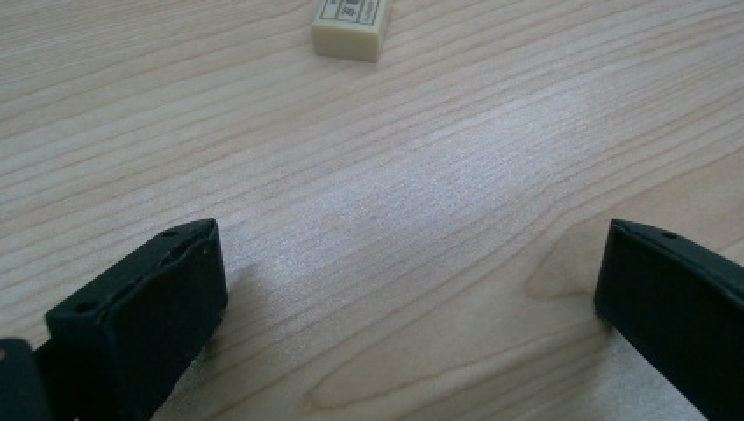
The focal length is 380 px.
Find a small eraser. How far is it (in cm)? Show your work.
Position in the image: (350, 23)
Endpoints: (313, 30), (385, 30)
Apparent size = 385 - 313 = 72 px
Actual size ≈ 2.4 cm
Depth = focal length · actual size / apparent size = 380 · 2.4 / 72 = 12.7 cm
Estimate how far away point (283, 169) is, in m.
0.113
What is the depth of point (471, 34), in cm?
13.8
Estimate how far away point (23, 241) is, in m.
0.103
